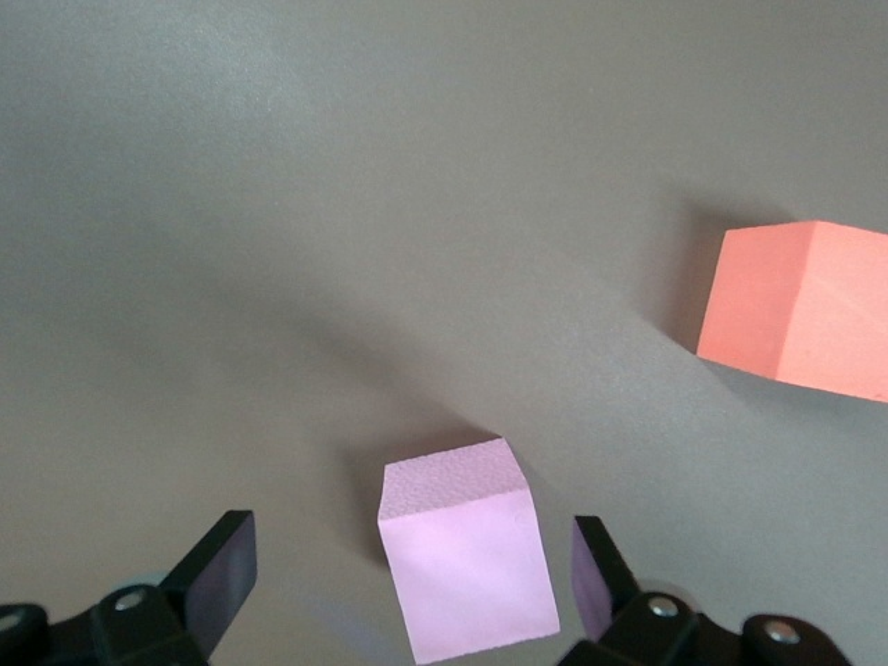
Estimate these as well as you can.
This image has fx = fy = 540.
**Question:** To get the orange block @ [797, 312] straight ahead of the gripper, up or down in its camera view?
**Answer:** up

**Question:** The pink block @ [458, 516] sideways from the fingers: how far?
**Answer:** 0.014 m to the right

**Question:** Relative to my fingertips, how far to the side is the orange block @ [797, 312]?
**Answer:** 0.141 m to the right

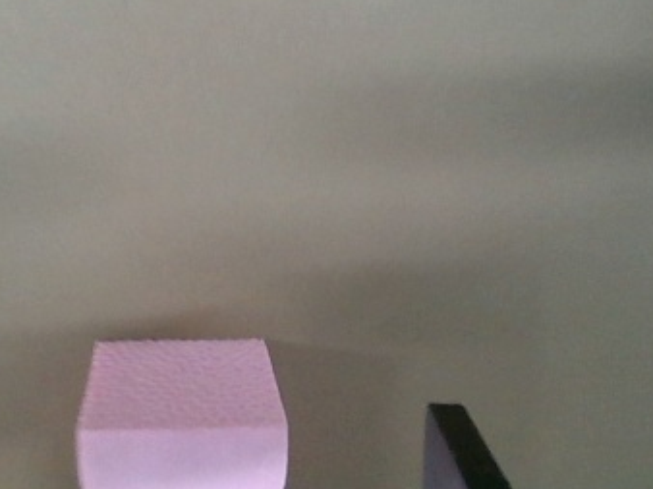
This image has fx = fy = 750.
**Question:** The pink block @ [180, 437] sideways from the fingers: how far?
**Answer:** 0.009 m to the left

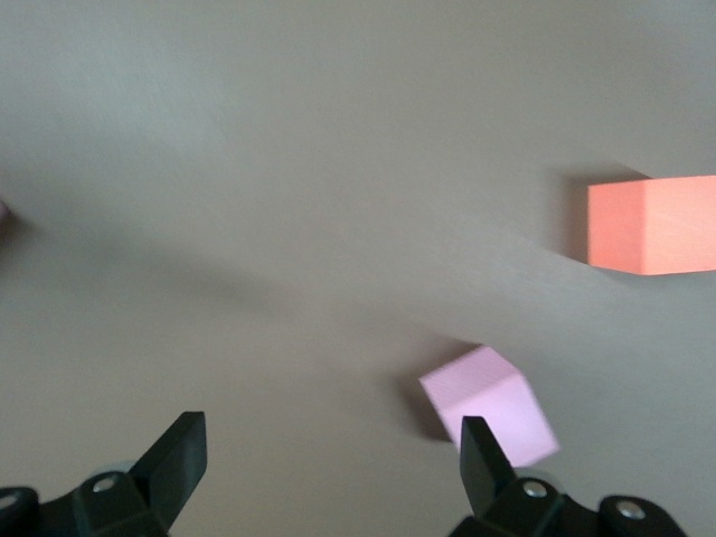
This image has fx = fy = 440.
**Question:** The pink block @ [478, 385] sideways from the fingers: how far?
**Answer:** 0.089 m to the right

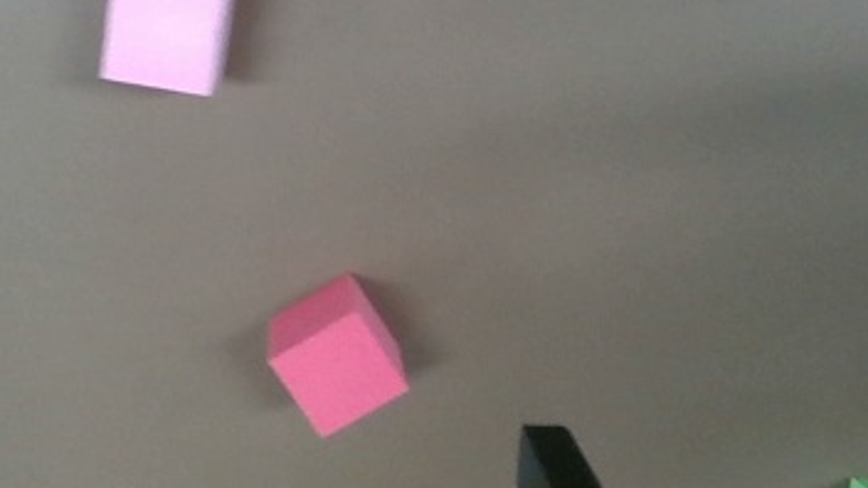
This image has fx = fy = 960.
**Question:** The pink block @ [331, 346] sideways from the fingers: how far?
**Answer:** 0.029 m to the right

